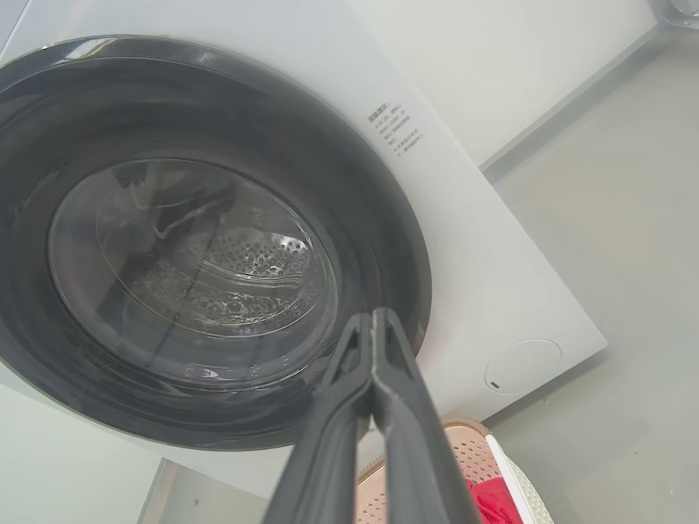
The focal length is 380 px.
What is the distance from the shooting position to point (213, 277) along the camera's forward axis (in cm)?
48.1

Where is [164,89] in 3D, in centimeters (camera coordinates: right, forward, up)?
(-12.8, 27.7, 12.0)

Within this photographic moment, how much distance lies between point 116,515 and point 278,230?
1.097m

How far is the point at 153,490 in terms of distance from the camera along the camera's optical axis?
1.153 meters

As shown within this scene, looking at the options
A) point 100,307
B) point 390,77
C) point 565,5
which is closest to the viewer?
point 390,77

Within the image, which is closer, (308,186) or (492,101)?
(308,186)

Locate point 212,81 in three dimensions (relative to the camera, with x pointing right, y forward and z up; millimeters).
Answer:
(-93, 270, 122)

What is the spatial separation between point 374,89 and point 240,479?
0.546m

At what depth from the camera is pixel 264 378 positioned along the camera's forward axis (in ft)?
1.657

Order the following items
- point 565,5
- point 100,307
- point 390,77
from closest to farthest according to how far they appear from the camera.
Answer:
point 390,77
point 100,307
point 565,5

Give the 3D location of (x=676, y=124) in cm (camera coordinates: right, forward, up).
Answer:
(53.7, 60.1, 22.8)

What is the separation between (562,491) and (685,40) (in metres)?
0.835

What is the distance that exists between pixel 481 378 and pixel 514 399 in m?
0.076

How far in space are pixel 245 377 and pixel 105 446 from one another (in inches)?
35.58

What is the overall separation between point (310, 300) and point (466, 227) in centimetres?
22.4

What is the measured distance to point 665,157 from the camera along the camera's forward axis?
0.588 metres

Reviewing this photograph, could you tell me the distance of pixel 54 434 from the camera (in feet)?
3.269

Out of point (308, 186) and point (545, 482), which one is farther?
point (545, 482)

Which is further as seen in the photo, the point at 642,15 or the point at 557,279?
the point at 642,15

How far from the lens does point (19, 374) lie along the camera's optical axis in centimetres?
40.3

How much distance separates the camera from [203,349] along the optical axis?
0.497m

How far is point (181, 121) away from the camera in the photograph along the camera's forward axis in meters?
0.292

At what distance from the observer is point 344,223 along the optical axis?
1.118 feet
